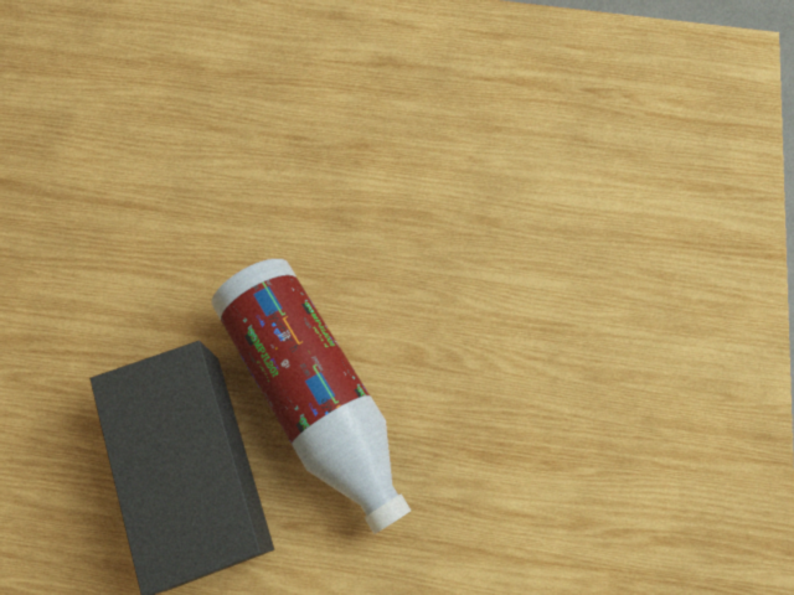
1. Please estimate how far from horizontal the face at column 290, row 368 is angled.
Approximately 10°
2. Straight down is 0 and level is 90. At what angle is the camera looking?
Approximately 18°
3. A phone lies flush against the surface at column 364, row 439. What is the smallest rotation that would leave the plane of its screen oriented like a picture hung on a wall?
Approximately 55°
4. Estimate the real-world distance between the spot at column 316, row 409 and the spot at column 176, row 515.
Approximately 113 mm
